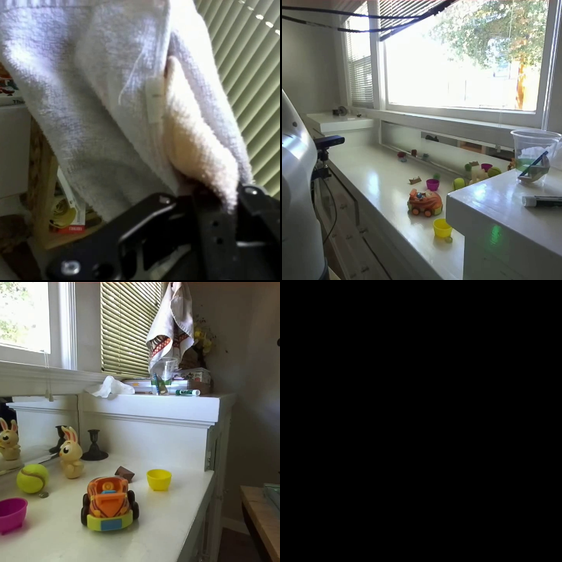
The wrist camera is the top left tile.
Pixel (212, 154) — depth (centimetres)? The depth is 12.3 centimetres.
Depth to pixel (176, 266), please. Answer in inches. Pixel (176, 266) sits about 3.4 inches away.
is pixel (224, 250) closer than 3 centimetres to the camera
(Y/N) N
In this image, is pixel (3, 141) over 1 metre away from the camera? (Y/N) N
